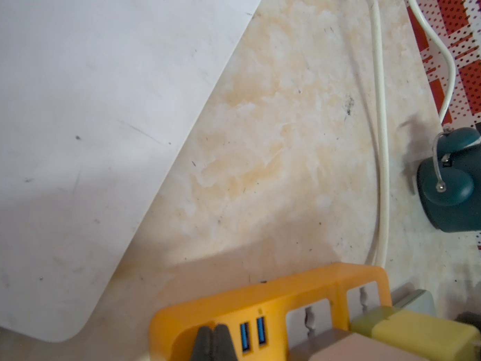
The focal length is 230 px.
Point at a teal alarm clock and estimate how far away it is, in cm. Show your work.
Pixel: (467, 179)
Opposite edges: (465, 128), (471, 230)
Size in the image = √((471 − 465)² + (230 − 128)²) = 102 px
Real size ≈ 9.8 cm
Depth = focal length × real size ÷ size in the image = 230 × 9.8 ÷ 102 = 22.1 cm
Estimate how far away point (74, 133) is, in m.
0.097
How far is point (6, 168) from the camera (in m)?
0.086
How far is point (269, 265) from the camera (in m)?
0.155
